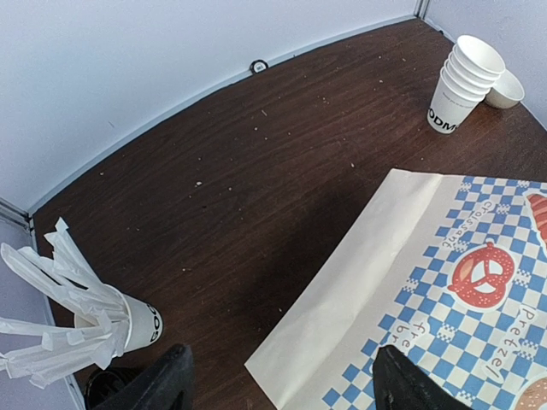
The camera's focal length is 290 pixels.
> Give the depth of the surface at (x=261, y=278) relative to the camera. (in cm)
About 39.4 centimetres
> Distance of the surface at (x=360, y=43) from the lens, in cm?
About 57.9 centimetres
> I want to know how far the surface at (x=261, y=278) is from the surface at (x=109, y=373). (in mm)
About 248 millimetres
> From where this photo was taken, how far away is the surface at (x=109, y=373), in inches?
About 11.0 inches
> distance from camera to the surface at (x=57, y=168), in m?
About 0.466 metres
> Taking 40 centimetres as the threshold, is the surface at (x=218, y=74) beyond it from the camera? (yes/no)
Yes
